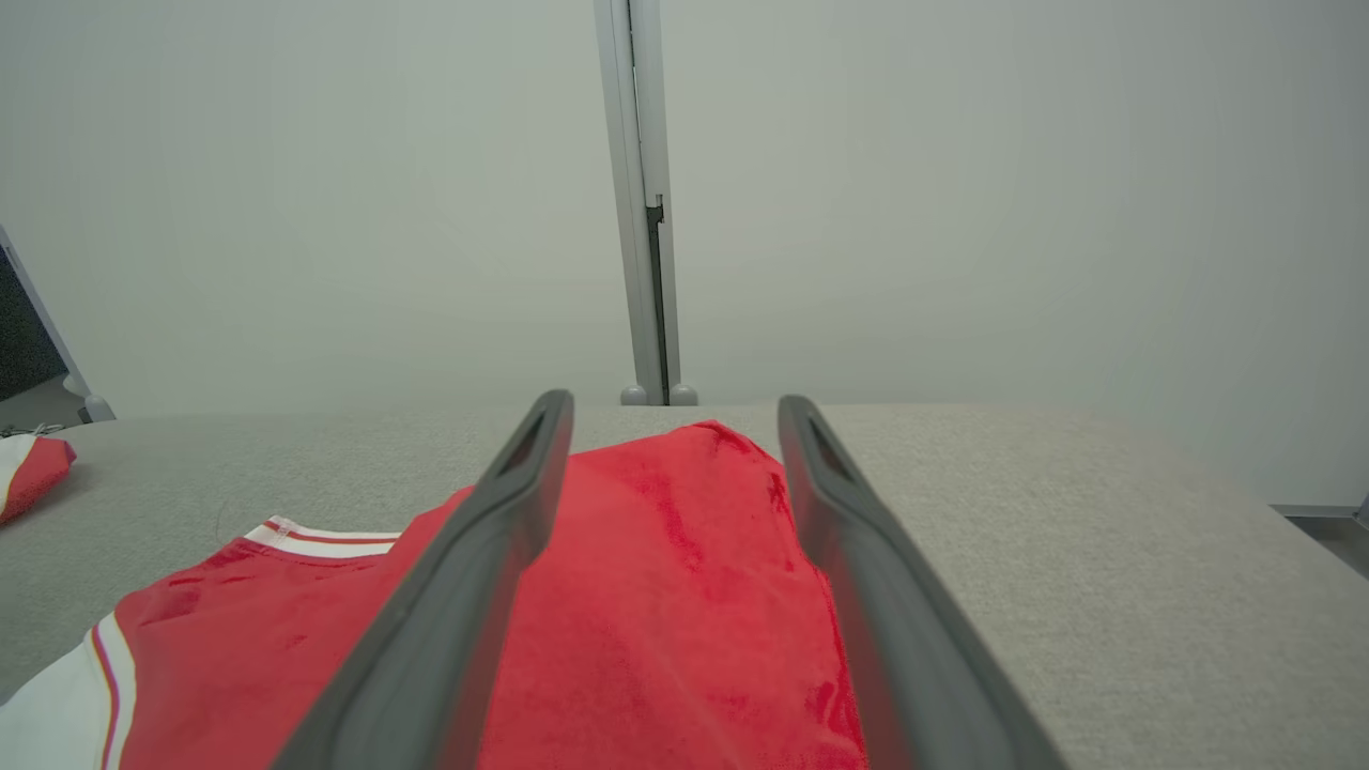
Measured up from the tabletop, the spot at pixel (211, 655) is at 0.027 meters.
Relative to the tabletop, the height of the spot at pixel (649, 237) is 0.089 meters.
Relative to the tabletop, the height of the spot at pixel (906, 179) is 0.148 meters.
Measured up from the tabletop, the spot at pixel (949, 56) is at 0.267 meters.
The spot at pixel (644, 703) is 0.040 meters above the tabletop.
